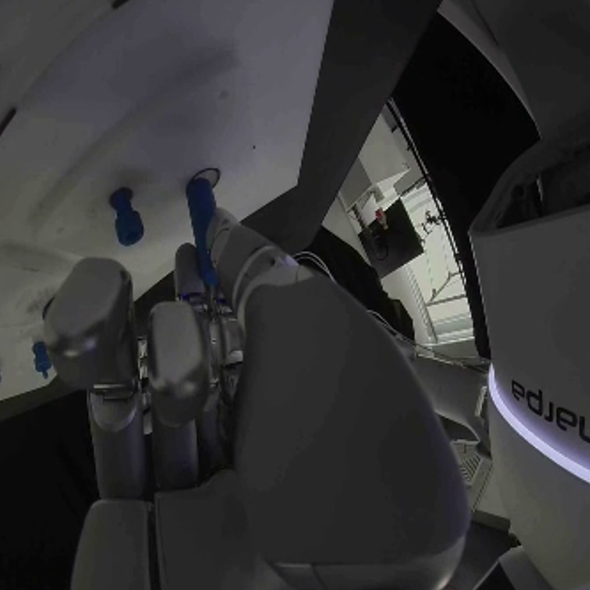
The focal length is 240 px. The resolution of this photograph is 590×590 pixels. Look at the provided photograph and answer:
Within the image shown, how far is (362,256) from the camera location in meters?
1.654

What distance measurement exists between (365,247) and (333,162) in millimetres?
1552

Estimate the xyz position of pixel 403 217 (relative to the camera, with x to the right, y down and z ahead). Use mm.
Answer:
(731, -428, 1517)

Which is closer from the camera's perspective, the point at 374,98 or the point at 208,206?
the point at 208,206

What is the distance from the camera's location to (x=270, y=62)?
9.0cm

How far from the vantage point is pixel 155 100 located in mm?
69

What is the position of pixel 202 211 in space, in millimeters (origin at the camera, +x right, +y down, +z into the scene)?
(-49, -37, 121)

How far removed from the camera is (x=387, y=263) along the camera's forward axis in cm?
170.3

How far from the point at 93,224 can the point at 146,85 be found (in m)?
0.064

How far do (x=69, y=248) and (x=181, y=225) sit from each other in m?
0.080

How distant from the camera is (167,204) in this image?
0.126m

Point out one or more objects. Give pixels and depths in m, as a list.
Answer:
- slim blue peg (202, 222): 0.121 m

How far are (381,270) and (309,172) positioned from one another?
5.444 ft

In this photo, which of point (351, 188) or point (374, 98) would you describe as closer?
point (374, 98)

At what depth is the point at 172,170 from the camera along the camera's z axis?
10.6 centimetres

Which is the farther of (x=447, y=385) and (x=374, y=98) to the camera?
(x=447, y=385)

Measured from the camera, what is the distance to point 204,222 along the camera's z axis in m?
0.121

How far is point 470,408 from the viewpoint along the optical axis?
36.4cm
